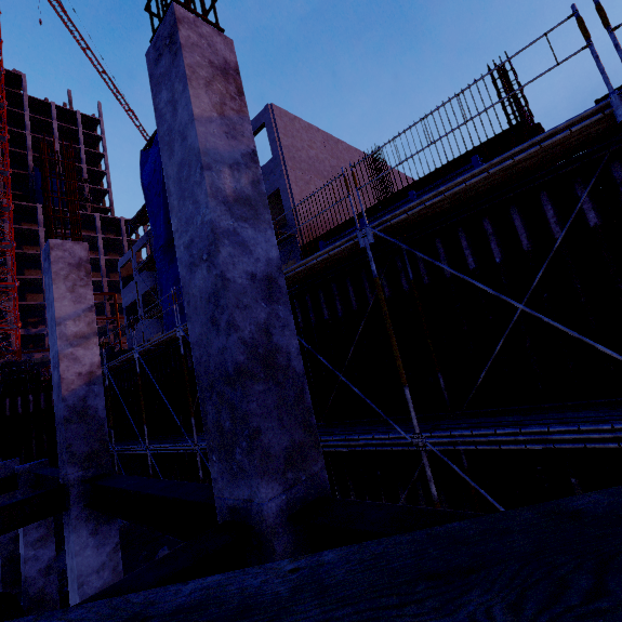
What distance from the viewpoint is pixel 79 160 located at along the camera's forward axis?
6871cm

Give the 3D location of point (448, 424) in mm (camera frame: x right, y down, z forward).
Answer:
(2532, 2086, 6446)

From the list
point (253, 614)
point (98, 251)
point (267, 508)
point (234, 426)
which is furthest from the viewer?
point (98, 251)

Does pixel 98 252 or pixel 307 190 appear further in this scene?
pixel 98 252

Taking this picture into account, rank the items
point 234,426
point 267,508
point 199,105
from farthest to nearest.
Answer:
point 199,105 > point 234,426 > point 267,508

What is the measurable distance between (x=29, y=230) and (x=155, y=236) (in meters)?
45.6

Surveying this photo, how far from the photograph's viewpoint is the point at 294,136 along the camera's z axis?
19059 mm

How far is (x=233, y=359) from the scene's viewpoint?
2.42 m

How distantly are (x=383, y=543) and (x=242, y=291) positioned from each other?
5.77ft

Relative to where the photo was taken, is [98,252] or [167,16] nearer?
[167,16]

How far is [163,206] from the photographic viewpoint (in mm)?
22171

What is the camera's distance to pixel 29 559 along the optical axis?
860 cm

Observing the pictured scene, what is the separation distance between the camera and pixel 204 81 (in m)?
2.88

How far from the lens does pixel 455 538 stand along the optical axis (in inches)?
62.7

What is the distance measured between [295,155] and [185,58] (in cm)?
1712

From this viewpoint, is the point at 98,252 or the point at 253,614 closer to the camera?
the point at 253,614

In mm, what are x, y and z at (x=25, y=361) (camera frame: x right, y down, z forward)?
(-17111, 3002, 21007)

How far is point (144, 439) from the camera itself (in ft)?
57.0

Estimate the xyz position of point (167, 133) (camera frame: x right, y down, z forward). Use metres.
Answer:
(-1.27, -1.56, 3.00)

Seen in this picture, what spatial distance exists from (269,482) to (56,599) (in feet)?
34.7

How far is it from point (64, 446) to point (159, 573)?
194 inches

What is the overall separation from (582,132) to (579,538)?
5697 mm

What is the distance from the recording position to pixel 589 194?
5617mm
